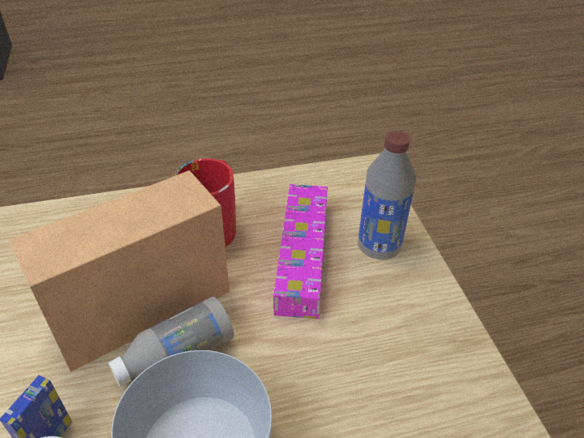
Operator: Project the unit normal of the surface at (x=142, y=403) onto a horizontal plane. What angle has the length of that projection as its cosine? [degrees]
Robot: approx. 14°
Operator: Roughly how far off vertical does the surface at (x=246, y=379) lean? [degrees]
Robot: approx. 6°
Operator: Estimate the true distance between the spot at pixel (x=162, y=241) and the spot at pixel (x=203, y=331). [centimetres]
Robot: approx. 11.4 cm
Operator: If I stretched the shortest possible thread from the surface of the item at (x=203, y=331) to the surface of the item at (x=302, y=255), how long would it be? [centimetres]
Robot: approx. 6.5 cm
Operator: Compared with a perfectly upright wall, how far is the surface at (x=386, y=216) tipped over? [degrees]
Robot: approx. 0°
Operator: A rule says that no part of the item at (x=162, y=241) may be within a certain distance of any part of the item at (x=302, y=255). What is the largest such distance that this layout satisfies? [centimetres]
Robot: approx. 6.3 cm
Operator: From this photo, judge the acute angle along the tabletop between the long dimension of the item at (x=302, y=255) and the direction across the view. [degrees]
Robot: approx. 85°
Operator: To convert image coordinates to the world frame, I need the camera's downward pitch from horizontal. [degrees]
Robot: approx. 43°
